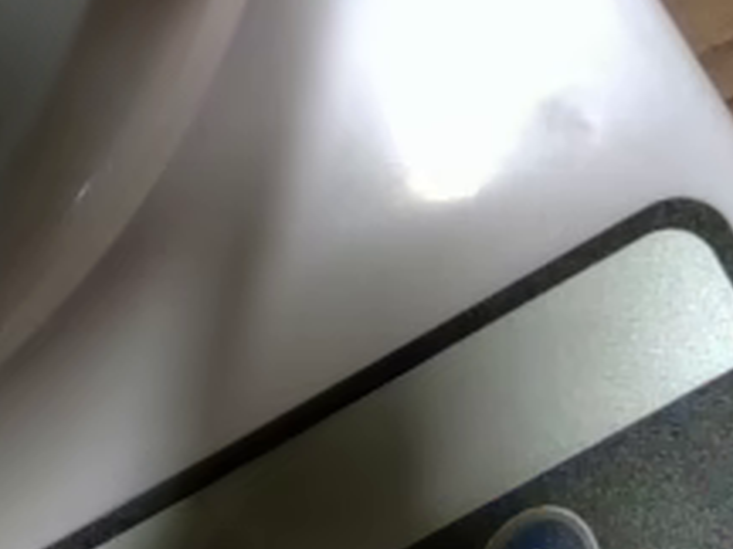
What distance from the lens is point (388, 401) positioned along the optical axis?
0.095 m

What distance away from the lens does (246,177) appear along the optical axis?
0.095 metres

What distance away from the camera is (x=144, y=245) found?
95 mm

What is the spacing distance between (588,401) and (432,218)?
20 millimetres

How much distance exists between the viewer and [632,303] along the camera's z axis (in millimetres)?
95

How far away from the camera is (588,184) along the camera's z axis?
95 millimetres

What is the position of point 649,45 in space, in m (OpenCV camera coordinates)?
(0.023, -0.019, 0.095)

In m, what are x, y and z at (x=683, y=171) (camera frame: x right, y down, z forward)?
(0.026, -0.008, 0.095)

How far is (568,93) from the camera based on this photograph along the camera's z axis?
0.095 metres

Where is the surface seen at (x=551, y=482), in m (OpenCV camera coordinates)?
(0.015, 0.018, 0.096)

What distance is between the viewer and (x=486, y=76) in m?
0.095

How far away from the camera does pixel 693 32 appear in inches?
4.62

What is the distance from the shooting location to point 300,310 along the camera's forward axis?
0.095 meters
